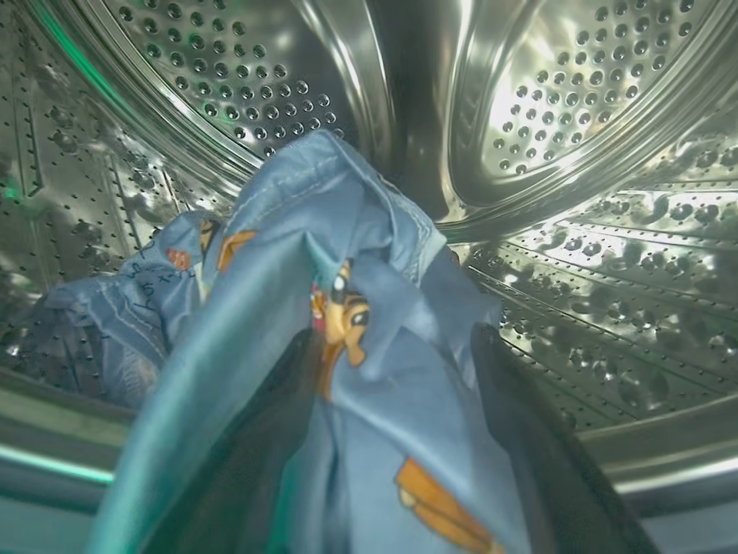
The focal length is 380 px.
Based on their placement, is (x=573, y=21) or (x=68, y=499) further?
(x=573, y=21)

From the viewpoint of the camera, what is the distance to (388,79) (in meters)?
0.270

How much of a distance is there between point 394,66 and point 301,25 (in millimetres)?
68

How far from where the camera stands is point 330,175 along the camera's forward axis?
0.433 ft

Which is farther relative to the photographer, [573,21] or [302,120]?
[302,120]

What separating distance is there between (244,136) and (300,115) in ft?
0.165

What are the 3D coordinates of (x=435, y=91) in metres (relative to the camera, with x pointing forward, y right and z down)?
(0.270, 0.048, -0.133)

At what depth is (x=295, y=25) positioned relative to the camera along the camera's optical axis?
0.867 ft

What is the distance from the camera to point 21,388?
10.7cm

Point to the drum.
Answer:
[684,231]

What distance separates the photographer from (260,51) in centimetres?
28.1

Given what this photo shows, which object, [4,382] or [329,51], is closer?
[4,382]

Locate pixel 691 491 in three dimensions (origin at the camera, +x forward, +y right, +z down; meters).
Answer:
(0.088, 0.088, 0.058)

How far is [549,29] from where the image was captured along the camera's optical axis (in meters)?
0.239

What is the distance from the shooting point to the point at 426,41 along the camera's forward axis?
0.250 metres

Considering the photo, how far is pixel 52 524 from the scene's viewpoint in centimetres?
8.9

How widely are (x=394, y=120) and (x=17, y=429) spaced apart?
0.269 metres
